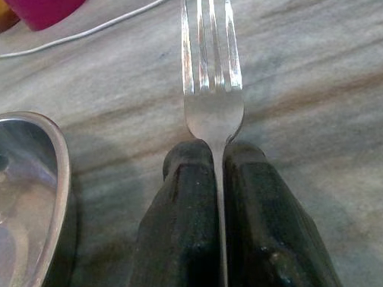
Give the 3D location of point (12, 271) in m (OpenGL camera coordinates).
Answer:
(-0.071, -0.051, -0.123)

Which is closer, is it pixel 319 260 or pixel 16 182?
pixel 319 260

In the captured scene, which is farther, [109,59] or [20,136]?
[109,59]

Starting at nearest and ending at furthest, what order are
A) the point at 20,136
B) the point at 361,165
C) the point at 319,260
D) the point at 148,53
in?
the point at 319,260 → the point at 361,165 → the point at 20,136 → the point at 148,53

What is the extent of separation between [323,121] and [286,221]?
51 millimetres

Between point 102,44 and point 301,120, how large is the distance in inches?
6.72

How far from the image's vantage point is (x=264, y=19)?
0.513ft

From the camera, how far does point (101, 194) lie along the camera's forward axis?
12.5cm

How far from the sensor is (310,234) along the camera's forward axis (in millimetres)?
67

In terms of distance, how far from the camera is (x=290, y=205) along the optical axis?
7.1cm

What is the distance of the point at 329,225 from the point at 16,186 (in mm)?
140

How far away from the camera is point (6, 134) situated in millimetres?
144

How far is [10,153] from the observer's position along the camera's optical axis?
149mm

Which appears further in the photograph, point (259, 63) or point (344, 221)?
point (259, 63)

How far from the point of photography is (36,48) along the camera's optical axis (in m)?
0.281

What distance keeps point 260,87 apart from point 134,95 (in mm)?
68

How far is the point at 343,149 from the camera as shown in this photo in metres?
0.095

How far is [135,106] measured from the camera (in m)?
0.154

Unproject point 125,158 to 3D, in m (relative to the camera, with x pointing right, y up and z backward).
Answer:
(-0.028, -0.006, -0.132)

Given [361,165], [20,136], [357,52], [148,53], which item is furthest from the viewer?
[148,53]

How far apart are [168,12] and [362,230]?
0.603 ft

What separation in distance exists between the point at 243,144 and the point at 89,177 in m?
0.071

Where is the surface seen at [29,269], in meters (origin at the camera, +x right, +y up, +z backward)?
(-0.063, -0.049, -0.120)
